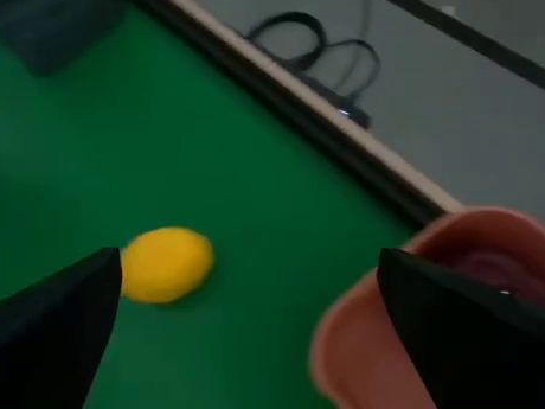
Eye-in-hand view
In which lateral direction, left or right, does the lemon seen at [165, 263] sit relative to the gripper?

left

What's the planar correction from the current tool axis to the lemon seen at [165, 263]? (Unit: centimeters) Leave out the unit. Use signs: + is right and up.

-4.6, -7.5

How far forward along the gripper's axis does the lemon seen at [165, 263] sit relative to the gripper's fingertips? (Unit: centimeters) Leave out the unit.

12.9

